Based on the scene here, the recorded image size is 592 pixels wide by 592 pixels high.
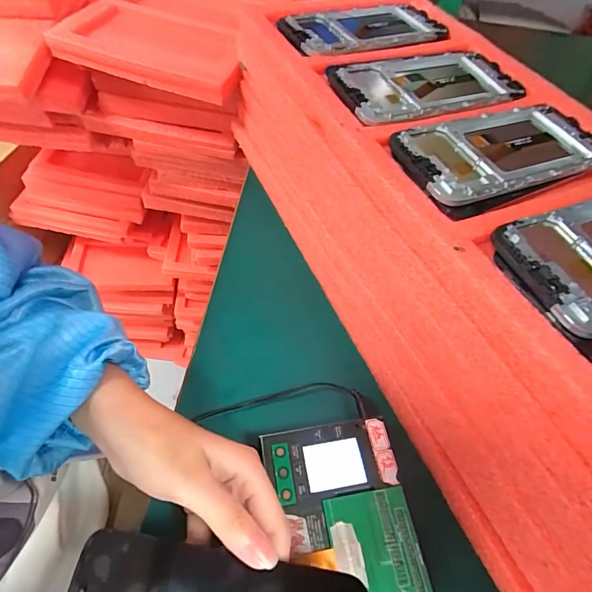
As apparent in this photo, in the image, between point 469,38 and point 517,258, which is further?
point 469,38

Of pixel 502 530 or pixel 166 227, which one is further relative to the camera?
pixel 166 227

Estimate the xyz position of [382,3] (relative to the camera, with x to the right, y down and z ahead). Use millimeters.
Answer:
(90, -305, 395)

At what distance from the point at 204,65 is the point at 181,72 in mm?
40

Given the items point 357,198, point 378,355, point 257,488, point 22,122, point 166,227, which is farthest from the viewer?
point 166,227

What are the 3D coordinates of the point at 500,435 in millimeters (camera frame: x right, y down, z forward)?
(117, 79, 216)

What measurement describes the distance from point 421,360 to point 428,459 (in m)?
0.089

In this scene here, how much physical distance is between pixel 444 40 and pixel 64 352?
0.420 m

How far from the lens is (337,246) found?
0.338 metres

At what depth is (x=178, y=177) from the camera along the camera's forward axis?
58.4 centimetres

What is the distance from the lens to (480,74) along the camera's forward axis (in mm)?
322

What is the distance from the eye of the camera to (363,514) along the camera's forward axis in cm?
25.5

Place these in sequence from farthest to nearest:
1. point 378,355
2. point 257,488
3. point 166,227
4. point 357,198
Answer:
1. point 166,227
2. point 378,355
3. point 357,198
4. point 257,488

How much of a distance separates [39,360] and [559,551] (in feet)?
1.084

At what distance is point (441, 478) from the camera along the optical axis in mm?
292

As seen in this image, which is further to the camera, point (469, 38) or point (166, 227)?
point (166, 227)

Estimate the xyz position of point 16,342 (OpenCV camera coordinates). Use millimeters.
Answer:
(-187, 31, 253)

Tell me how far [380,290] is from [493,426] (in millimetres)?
119

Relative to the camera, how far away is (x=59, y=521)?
0.351 meters

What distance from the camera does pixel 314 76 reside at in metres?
0.300

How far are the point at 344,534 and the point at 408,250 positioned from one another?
0.615 ft

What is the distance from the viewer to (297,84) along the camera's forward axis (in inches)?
12.04

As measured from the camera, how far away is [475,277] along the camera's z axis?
19.4 centimetres
